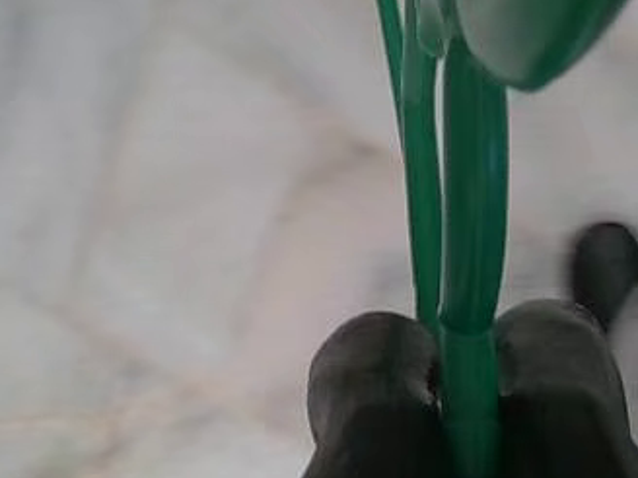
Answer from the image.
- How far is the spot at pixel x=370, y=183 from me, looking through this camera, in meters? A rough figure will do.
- Roughly 0.59 m from the viewpoint.
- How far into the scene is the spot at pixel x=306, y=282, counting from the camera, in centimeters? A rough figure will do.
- Roughly 60 cm.
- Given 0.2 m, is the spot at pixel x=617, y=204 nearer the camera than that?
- no
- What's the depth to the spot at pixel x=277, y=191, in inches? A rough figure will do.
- Approximately 24 in.
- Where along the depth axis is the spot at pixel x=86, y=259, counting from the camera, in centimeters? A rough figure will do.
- Roughly 64 cm.
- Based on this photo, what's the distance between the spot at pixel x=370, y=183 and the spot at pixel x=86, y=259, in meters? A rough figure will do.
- 0.23 m or so.
